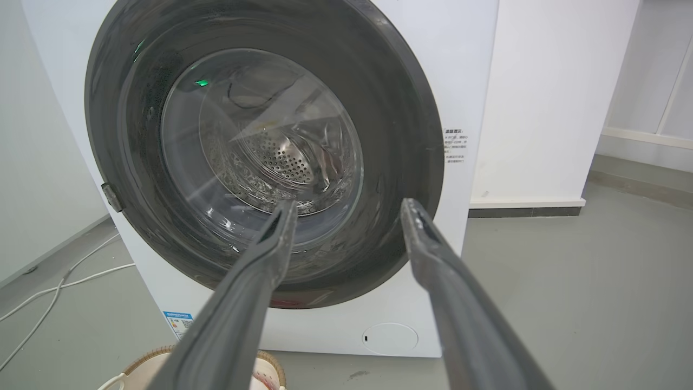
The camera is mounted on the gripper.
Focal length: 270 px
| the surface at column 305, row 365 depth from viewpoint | 60.7 cm |
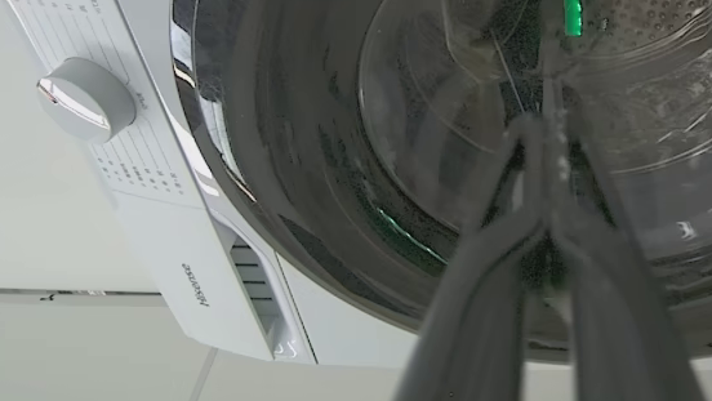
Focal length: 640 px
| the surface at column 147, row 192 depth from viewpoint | 52.1 cm |
